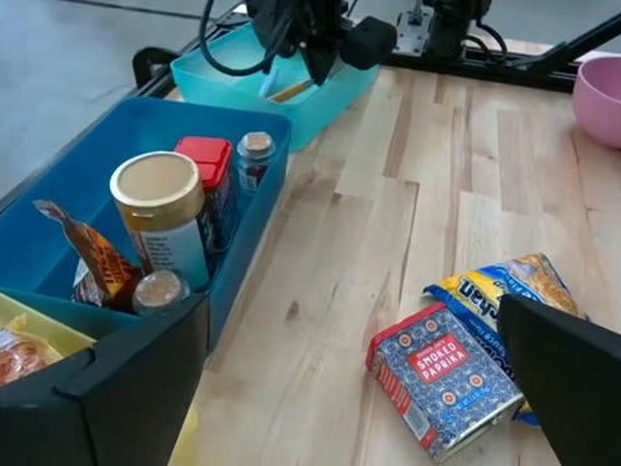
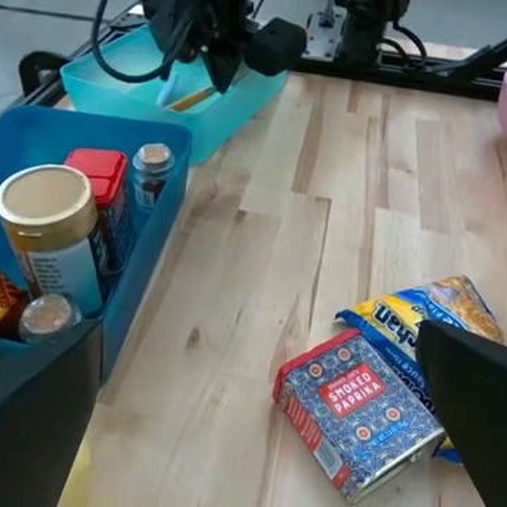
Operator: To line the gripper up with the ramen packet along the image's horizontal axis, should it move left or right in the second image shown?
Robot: right
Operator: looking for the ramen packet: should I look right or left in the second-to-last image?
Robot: right
